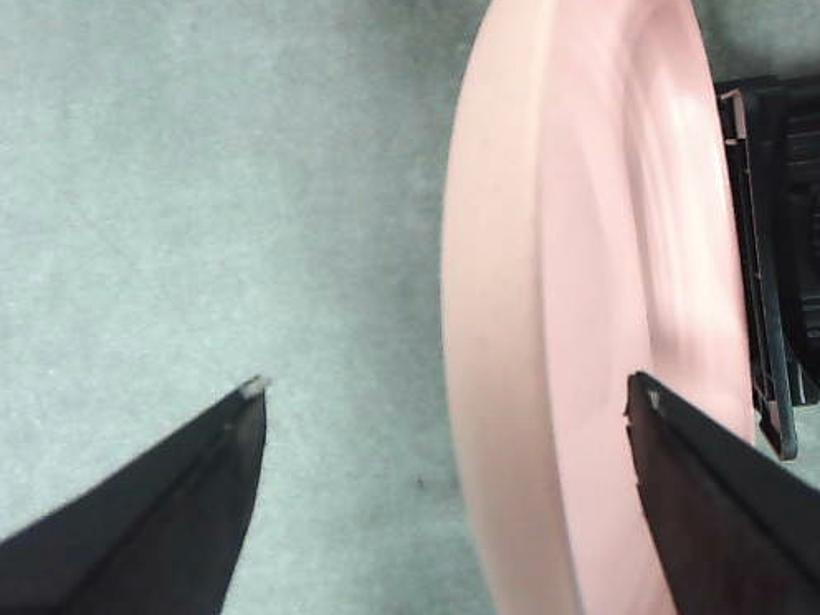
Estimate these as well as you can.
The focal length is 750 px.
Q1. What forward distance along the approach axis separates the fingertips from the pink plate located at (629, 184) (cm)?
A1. About 11.6 centimetres

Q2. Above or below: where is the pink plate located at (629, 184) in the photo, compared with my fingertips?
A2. Above

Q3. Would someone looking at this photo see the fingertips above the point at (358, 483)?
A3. Yes

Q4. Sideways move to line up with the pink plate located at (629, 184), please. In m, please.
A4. Right 0.055 metres

